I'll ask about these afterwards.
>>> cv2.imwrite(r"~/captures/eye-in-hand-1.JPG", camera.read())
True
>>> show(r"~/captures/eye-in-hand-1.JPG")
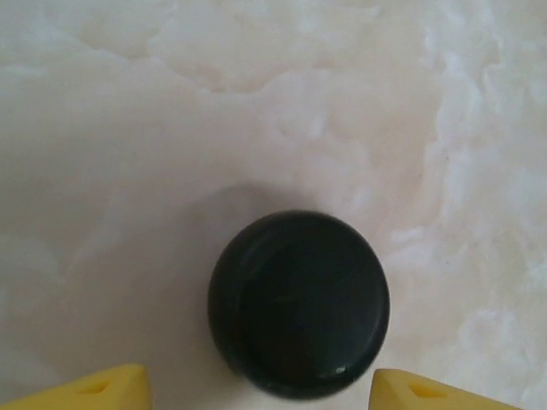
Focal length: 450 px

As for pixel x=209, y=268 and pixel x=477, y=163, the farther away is pixel x=477, y=163.
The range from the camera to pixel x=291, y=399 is 4.3 in.
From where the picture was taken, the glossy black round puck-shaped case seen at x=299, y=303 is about 4.3 in away.
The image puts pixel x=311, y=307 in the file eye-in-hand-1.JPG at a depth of 4.3 in.
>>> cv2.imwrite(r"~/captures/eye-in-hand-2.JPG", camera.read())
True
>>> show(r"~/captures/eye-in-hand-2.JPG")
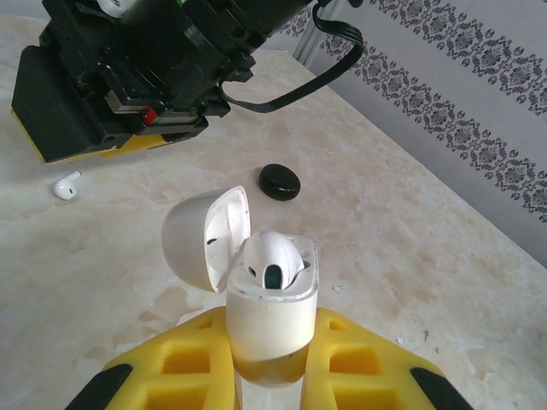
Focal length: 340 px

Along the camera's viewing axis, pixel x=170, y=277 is 10.0 in out.
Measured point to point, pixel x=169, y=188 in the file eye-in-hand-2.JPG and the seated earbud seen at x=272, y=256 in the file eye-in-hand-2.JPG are 10.3 in apart.
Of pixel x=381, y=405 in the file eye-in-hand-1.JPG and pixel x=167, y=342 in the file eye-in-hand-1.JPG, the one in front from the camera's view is pixel x=381, y=405 in the file eye-in-hand-1.JPG.
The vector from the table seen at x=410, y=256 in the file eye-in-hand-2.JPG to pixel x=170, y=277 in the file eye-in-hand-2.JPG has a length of 11.7 in.
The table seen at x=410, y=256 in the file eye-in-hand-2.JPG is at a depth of 16.3 in.
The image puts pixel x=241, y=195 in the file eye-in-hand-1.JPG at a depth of 5.1 in.
